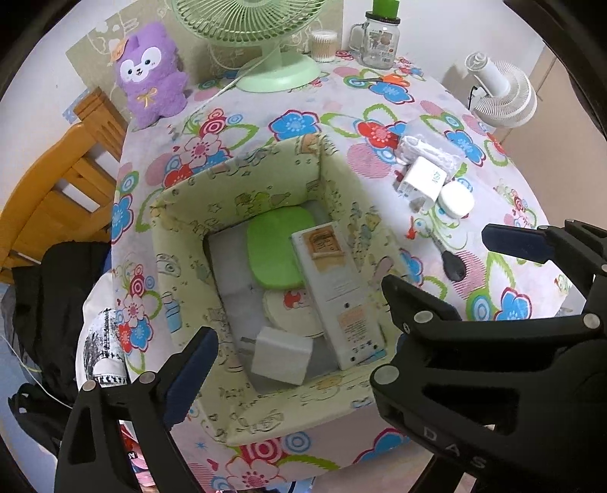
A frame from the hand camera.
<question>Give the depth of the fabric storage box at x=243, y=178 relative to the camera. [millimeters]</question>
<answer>Around 182 millimeters.</answer>
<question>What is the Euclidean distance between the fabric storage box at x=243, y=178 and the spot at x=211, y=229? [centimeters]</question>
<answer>Around 7.2 centimeters, point to point.</answer>
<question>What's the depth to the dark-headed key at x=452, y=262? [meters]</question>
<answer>It's roughly 0.236 meters from the lens.</answer>
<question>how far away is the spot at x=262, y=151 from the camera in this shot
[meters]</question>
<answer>The depth is 0.167 meters.</answer>
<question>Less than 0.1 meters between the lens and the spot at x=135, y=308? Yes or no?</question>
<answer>No.</answer>
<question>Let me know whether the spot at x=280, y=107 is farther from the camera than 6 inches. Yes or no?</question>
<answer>Yes.</answer>
